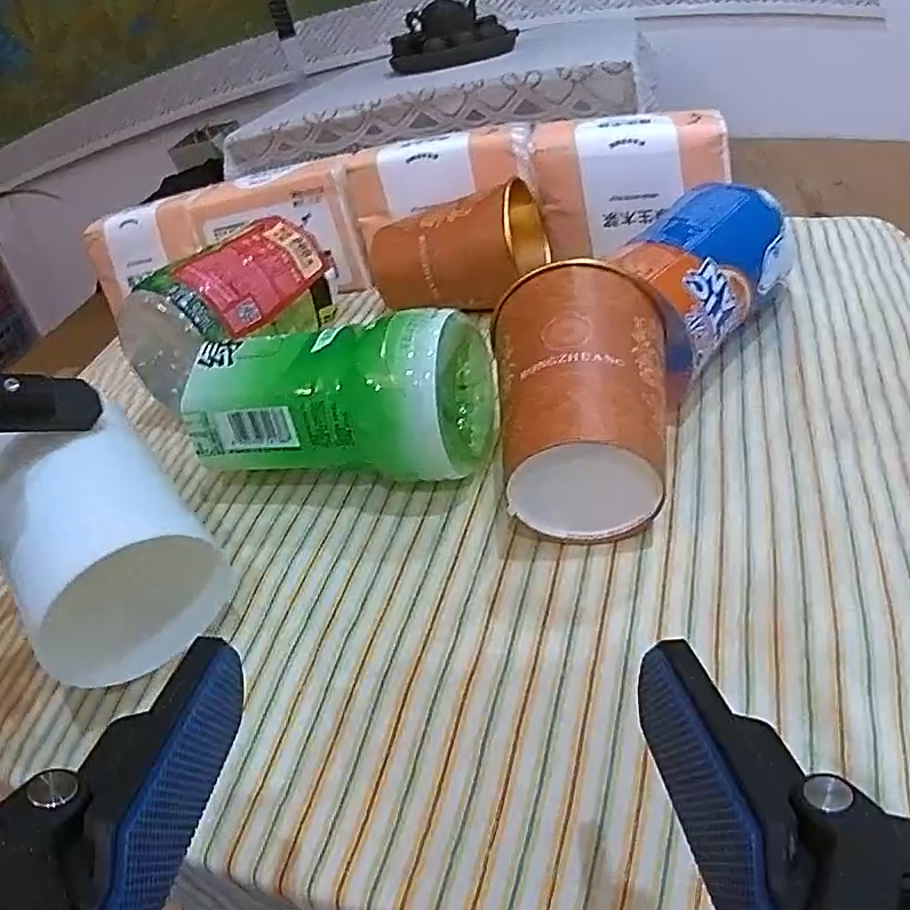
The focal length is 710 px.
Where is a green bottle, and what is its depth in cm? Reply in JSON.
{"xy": [399, 396], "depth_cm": 24.7}
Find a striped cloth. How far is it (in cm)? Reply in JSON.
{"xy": [907, 545], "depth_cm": 20.2}
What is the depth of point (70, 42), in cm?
168.9
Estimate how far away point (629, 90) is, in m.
0.89
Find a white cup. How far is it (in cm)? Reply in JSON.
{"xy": [113, 576], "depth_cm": 20.0}
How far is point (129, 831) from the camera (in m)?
0.07
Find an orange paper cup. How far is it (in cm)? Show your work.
Position in the image: (577, 334)
Edge pixels: (501, 404), (665, 396)
Span in pixels = sqrt((665 - 501)**2 + (404 - 396)**2) = 164 px
Physical span ~ 5.6 cm
Distance from the camera = focal length * physical span / span in pixels = 710 * 5.6 / 164 = 24.2 cm
